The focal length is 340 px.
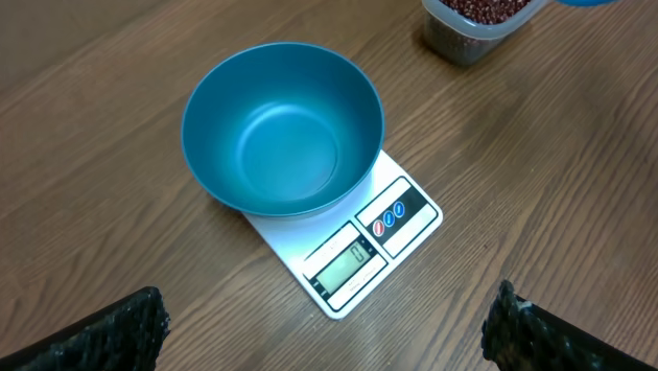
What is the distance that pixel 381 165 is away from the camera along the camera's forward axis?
1.157 feet

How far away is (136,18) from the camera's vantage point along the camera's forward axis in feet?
1.529

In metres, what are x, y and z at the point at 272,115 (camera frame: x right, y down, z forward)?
(-0.059, -0.073, 0.353)

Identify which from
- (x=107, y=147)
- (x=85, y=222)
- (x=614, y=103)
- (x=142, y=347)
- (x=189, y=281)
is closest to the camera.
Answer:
(x=142, y=347)

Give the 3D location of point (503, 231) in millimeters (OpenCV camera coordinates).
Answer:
(181, 47, 348)

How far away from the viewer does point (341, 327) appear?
0.312 meters

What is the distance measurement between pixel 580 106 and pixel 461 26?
18.6cm

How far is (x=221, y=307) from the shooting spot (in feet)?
1.044

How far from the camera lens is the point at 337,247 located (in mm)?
321

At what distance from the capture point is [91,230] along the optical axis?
0.348 m

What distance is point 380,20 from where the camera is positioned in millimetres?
465

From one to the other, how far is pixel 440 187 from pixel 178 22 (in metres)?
0.409

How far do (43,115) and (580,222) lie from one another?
0.620 m

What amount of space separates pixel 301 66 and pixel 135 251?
24.7cm

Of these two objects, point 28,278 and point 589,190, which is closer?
point 28,278

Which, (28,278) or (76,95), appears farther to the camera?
(76,95)

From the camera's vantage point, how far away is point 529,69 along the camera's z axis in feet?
1.418
